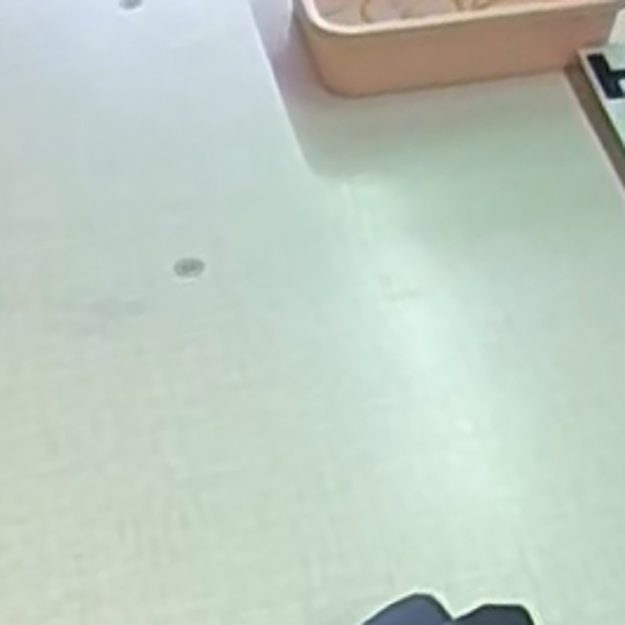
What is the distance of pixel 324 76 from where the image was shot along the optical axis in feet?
2.336

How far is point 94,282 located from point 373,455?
162 mm

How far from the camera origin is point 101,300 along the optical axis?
1.943ft

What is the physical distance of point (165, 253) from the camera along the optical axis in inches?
24.20

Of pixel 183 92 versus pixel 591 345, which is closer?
pixel 591 345

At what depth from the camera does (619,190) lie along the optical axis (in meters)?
0.640

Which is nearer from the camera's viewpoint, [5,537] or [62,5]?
[5,537]

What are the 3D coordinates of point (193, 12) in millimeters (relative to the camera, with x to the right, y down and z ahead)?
(-70, -175, 782)

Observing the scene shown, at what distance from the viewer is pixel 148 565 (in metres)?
0.487

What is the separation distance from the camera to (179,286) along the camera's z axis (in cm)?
60.1

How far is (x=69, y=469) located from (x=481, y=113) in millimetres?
316

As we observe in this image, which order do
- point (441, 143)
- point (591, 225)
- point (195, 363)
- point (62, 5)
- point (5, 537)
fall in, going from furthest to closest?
point (62, 5)
point (441, 143)
point (591, 225)
point (195, 363)
point (5, 537)

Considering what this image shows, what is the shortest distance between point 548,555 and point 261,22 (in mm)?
402

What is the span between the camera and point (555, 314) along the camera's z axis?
22.70 inches

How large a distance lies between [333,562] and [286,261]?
0.560 ft

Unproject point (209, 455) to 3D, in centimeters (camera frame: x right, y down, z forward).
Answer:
(-4.1, 5.6, 52.2)

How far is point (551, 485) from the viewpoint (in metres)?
0.511

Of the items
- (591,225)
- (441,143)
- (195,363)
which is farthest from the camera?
(441,143)

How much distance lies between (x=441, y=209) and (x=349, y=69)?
115 mm

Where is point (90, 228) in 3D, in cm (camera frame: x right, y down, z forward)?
(-10.6, -4.0, 63.1)

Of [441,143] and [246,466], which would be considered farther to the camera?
[441,143]

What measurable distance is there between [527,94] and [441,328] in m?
0.198

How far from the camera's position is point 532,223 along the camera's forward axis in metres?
0.627
